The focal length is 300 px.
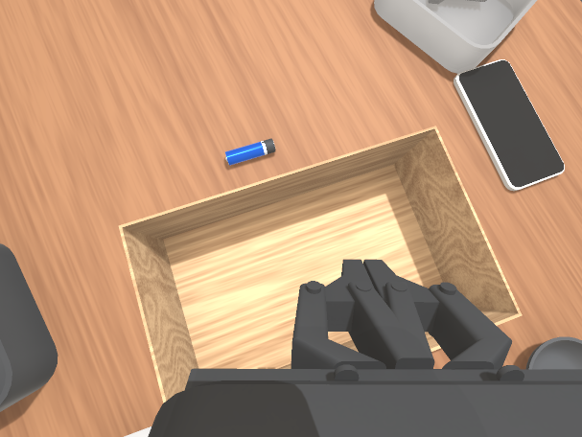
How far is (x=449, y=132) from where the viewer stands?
0.335 metres

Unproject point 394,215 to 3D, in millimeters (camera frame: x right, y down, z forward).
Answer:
(106, -3, 312)

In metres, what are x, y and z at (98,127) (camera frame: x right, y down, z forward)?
(-0.200, -0.094, 0.311)

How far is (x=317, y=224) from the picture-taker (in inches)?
12.03

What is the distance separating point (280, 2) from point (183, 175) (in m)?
0.234

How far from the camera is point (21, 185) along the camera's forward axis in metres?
0.297

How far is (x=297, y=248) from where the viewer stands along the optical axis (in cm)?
30.0

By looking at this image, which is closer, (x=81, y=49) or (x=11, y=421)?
(x=11, y=421)

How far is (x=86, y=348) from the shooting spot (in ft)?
0.906

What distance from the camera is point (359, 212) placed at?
1.018 feet

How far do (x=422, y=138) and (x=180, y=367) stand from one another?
0.883 feet

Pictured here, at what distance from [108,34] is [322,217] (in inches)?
12.21

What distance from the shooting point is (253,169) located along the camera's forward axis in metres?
0.314

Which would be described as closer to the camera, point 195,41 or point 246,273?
point 246,273

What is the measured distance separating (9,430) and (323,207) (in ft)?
1.120

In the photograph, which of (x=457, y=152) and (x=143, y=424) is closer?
(x=143, y=424)

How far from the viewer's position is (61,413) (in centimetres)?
26.6
